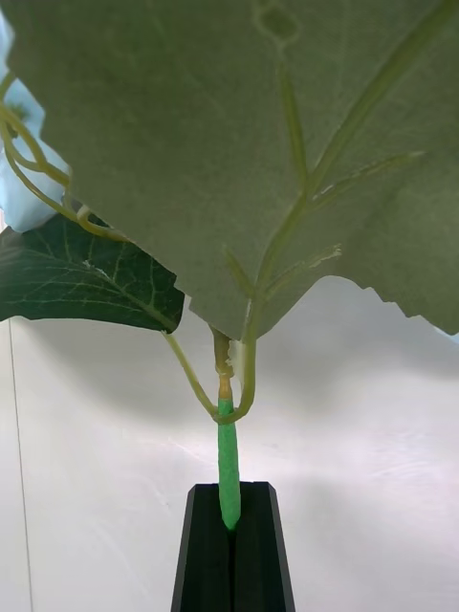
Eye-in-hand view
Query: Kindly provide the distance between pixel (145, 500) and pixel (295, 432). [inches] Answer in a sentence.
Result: The actual distance between pixel (145, 500) and pixel (295, 432) is close to 2.7 in.
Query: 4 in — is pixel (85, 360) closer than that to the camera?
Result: nope
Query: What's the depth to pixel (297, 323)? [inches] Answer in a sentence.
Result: Relative to the camera, pixel (297, 323) sits at a depth of 5.2 in.
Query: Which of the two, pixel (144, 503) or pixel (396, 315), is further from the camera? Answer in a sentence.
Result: Of pixel (144, 503) and pixel (396, 315), the one farther from the camera is pixel (144, 503).
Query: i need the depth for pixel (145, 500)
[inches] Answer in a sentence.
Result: Measured from the camera, pixel (145, 500) is 5.9 in away.
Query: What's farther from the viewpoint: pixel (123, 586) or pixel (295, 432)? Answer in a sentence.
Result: Of pixel (123, 586) and pixel (295, 432), the camera is farther from pixel (123, 586).
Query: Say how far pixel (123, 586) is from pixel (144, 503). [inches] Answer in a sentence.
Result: The distance separating pixel (123, 586) and pixel (144, 503) is roughly 1.5 in.
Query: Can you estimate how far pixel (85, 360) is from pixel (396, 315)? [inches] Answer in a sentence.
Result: The estimated distance from pixel (85, 360) to pixel (396, 315) is 4.7 in.
